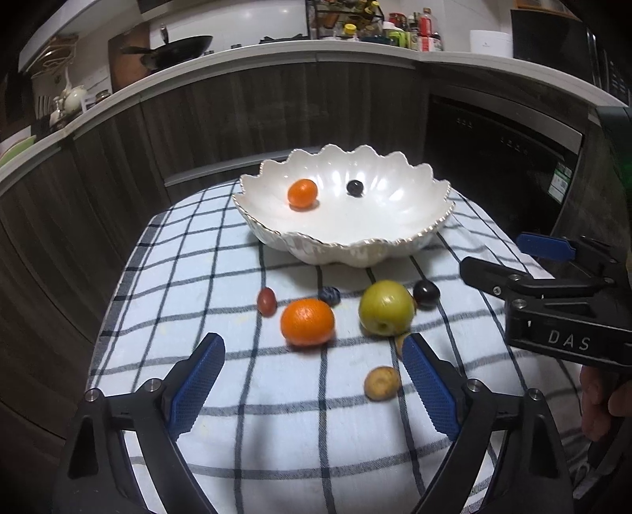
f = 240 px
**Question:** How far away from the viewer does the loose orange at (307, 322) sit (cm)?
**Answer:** ~18.0 cm

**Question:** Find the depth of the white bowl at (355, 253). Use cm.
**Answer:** ~20.6 cm

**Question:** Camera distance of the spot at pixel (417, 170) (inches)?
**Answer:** ~12.9 in

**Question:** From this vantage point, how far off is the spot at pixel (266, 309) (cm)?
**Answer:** ~22.5 cm

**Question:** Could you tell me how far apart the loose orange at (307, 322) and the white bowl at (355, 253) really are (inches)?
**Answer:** ~2.9 in

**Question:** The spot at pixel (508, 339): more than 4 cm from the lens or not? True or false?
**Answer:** true

